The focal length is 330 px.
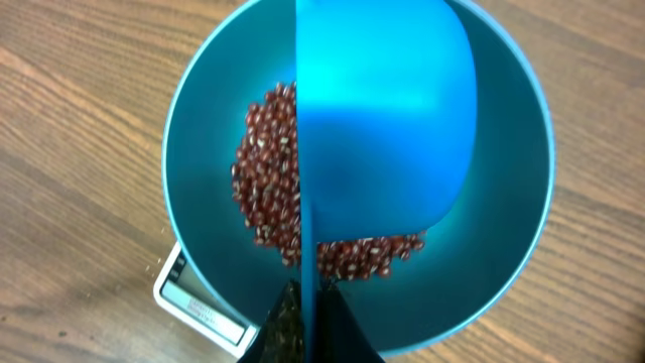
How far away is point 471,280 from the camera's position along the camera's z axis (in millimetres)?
149

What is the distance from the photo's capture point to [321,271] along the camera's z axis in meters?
0.178

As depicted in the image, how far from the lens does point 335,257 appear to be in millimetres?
179

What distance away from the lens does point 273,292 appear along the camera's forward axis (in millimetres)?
161

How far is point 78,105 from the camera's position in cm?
25.4

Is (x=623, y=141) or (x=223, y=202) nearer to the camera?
(x=223, y=202)

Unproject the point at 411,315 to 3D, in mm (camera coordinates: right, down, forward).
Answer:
(43, 63, 151)

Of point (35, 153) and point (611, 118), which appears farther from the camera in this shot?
point (35, 153)

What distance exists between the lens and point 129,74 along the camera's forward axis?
0.253 meters

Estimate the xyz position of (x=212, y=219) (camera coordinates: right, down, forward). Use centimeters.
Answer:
(-5.4, 2.0, 16.3)

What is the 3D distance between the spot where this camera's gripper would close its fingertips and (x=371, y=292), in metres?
0.087

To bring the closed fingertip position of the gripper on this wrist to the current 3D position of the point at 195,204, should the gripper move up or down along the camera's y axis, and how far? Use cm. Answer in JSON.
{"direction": "up", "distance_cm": 2.3}

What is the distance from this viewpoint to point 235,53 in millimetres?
159

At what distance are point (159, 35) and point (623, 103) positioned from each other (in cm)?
34.7

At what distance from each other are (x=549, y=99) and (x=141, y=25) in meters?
0.313

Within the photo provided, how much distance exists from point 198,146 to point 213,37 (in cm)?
5.1

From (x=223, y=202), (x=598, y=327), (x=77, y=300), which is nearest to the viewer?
(x=223, y=202)

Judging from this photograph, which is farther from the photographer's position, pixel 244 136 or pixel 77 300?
pixel 77 300

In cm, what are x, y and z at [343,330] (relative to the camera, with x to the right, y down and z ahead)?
(0.5, 2.9, 6.4)

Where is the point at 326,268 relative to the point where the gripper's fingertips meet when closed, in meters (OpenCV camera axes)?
(0.004, 0.014, 0.083)

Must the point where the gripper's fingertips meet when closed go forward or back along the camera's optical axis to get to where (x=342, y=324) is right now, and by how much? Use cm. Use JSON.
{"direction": "back", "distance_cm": 2.8}

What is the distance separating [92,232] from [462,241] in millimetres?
263

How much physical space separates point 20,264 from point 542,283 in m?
0.392

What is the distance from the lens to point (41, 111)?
0.839 feet

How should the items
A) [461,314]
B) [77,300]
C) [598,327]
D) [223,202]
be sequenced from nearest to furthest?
[461,314] → [223,202] → [598,327] → [77,300]

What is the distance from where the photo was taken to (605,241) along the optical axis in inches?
9.02

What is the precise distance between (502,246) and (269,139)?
5.13 inches
